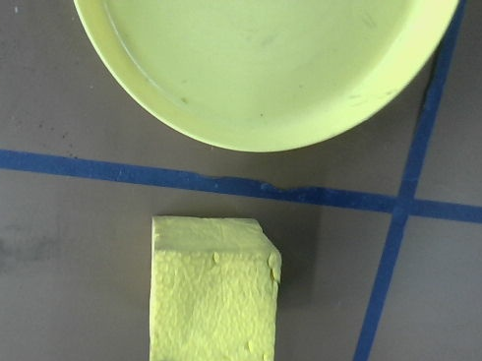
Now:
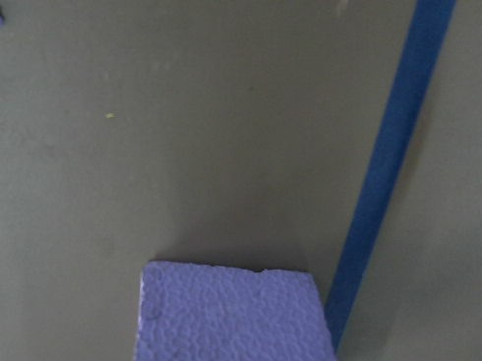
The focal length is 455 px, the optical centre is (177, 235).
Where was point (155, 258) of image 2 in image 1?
out of view
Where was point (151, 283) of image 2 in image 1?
out of view
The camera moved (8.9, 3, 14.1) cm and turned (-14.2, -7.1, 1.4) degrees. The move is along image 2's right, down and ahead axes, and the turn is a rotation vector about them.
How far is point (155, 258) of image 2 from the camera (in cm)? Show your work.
Match in image 1: out of view, so can't triangulate
Depth ≈ 16.6 cm
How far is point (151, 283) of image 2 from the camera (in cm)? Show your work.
Match in image 1: out of view, so can't triangulate
Depth ≈ 15.5 cm
